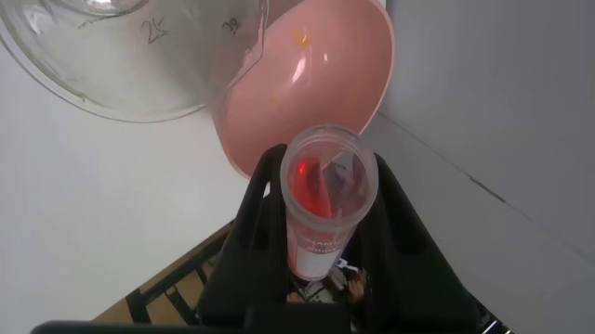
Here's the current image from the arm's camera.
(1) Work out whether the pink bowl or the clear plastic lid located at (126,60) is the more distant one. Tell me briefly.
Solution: The pink bowl, I'd say.
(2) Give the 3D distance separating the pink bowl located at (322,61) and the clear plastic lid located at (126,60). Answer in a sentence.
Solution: It comes to 6.0 inches.
